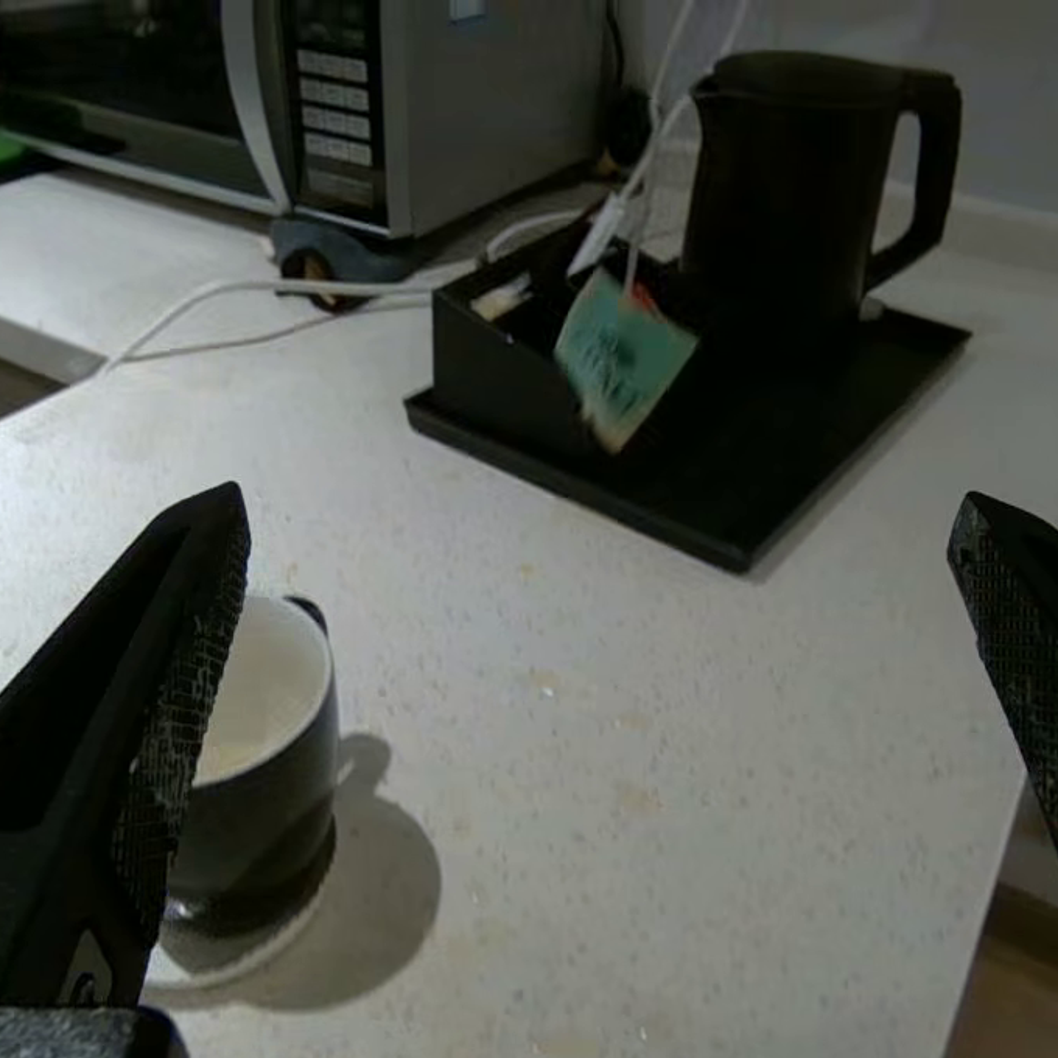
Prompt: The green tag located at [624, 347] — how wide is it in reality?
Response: 0.065 m

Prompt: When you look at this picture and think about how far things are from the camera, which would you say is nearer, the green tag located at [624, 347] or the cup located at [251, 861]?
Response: the cup

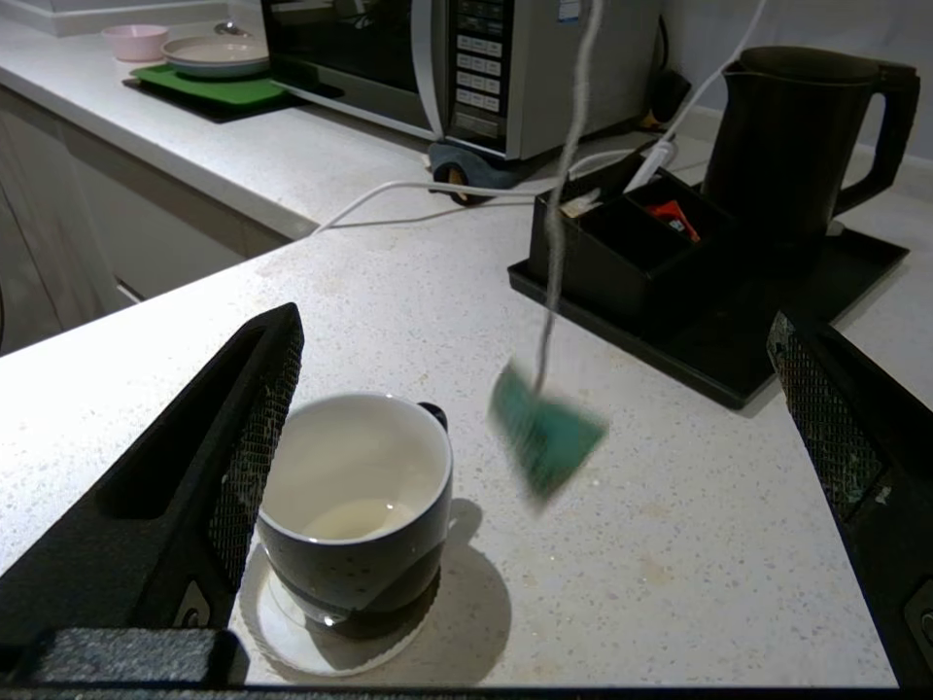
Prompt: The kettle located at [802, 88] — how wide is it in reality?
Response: 0.177 m

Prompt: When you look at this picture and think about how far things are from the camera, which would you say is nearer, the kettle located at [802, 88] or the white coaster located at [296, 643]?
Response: the white coaster

